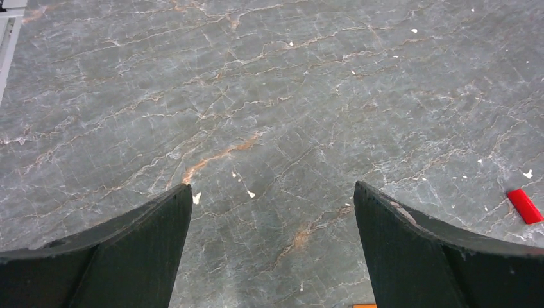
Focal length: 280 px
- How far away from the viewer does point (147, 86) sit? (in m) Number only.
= 0.288
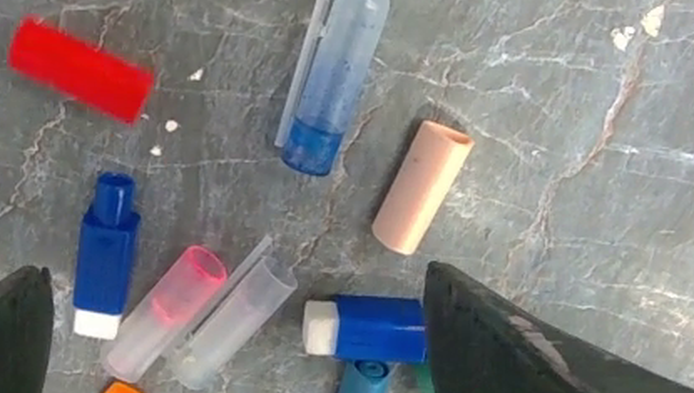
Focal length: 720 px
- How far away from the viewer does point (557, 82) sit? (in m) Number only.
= 0.173
